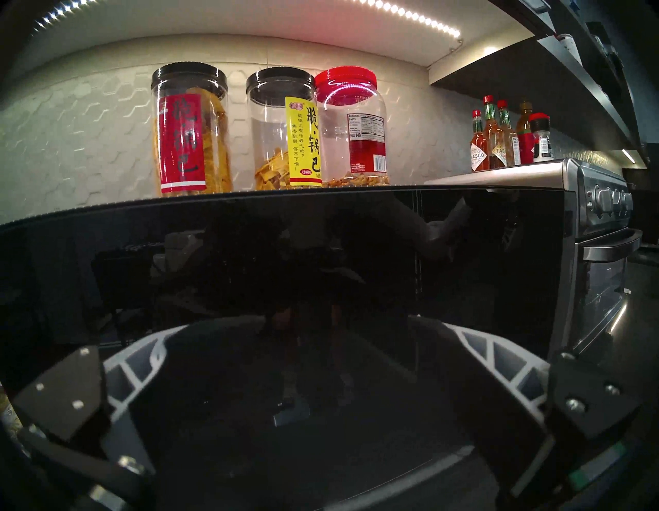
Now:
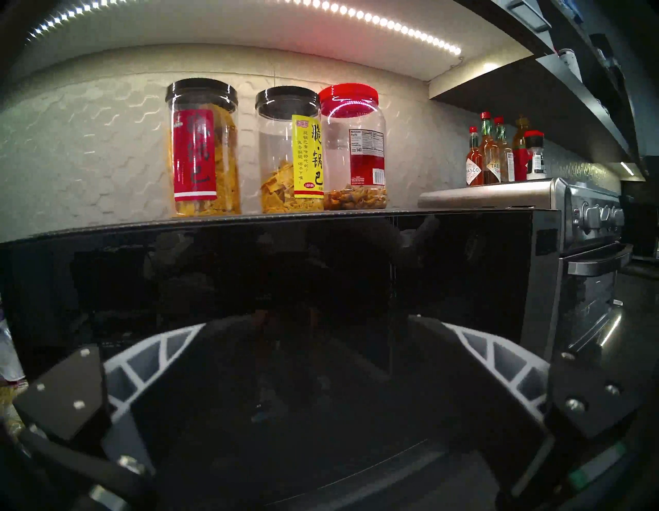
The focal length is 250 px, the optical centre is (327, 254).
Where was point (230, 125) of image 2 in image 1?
[219, 110]
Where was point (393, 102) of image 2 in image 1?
[392, 88]
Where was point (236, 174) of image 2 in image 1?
[227, 164]
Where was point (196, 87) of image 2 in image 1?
[182, 71]
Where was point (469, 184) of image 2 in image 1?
[474, 169]
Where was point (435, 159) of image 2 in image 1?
[437, 147]
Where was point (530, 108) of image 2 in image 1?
[532, 93]
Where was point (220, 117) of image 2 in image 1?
[208, 101]
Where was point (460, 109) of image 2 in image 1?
[462, 95]
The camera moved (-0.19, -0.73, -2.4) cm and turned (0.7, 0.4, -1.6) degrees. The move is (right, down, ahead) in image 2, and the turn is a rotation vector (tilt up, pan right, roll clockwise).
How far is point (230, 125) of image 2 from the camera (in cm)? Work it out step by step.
Match in image 1: (219, 110)
Lens distortion: too large to triangulate
Estimated depth ≈ 30.9 cm
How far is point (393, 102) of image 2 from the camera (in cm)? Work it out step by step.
Match in image 1: (392, 88)
Lens distortion: too large to triangulate
Estimated depth ≈ 60.2 cm
